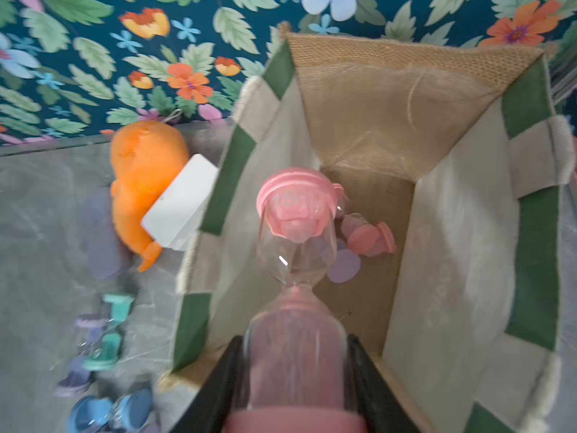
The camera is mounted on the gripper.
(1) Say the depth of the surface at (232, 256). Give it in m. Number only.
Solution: 0.200
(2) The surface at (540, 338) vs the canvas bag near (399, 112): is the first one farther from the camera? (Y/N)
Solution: N
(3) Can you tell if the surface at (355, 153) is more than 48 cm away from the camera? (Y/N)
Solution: N
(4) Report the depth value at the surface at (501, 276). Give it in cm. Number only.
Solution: 16.2
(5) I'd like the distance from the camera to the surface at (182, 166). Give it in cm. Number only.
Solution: 39.7
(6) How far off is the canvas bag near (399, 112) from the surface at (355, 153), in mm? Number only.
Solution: 110
